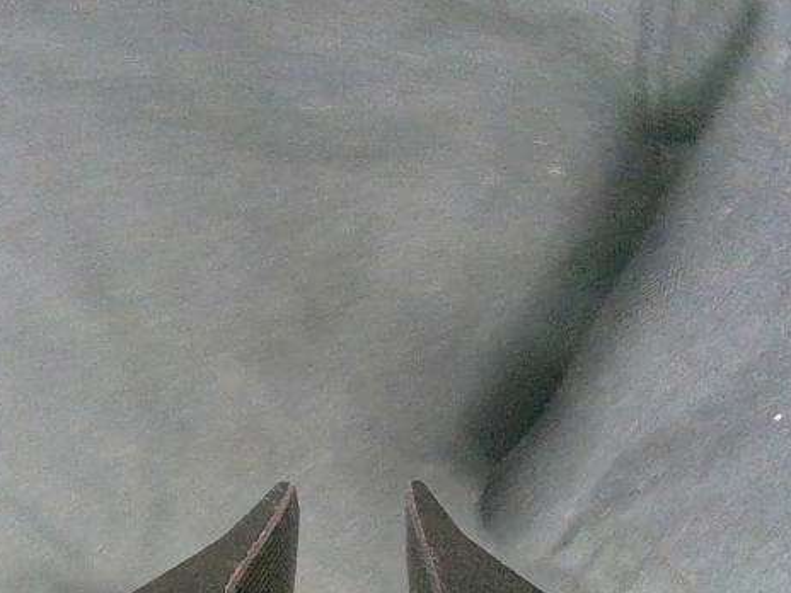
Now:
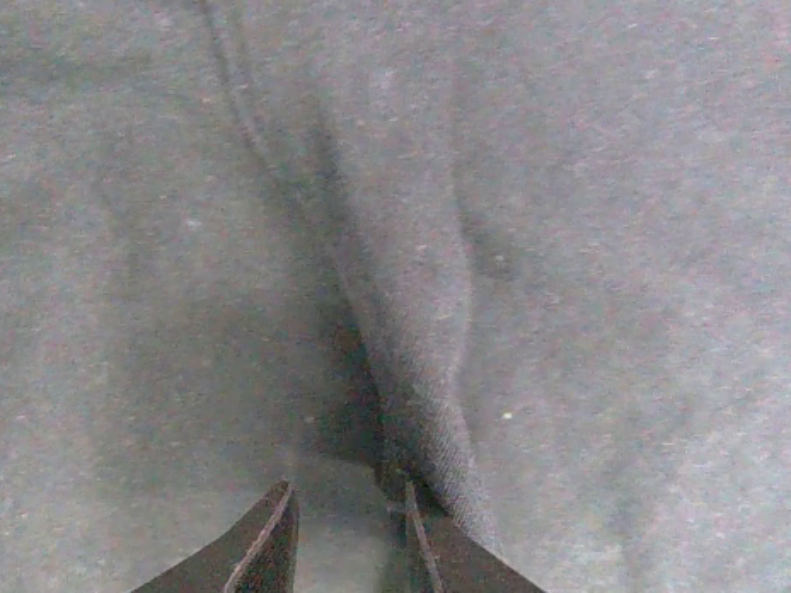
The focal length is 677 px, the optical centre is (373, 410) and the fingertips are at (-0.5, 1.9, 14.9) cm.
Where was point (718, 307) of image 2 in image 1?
out of view
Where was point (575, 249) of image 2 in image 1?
out of view
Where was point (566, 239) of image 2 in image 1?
out of view
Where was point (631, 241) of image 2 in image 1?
out of view
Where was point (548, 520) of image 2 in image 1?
[780, 528]
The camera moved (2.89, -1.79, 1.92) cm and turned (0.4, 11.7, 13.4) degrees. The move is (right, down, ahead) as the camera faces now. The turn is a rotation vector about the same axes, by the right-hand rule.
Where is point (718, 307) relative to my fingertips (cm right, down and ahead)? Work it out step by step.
Match in image 1: out of view, so can't triangulate
Depth ≈ 15.1 cm
Right of the camera = (x − centre x) × depth ÷ focal length = (718 − 373) × 15.1 ÷ 677 = 7.7 cm
Down from the camera = (y − centre y) × depth ÷ focal length = (307 − 410) × 15.1 ÷ 677 = -2.3 cm
From the fingertips = (right, down, depth) − fingertips = (7.7, -2.3, 15.1) − (-0.5, 1.9, 14.9) = (8.2, -4.2, 0.2) cm
Would the fingertips close on that exact spot? no
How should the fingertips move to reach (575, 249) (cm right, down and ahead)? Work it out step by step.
Match in image 1: out of view, so can't triangulate
Depth ≈ 13.7 cm
Right of the camera = (x − centre x) × depth ÷ focal length = (575 − 373) × 13.7 ÷ 677 = 4.1 cm
Down from the camera = (y − centre y) × depth ÷ focal length = (249 − 410) × 13.7 ÷ 677 = -3.3 cm
From the fingertips = (right, down, depth) − fingertips = (4.1, -3.3, 13.7) − (-0.5, 1.9, 14.9) = (4.6, -5.2, -1.2) cm
Would the fingertips close on that exact spot? no
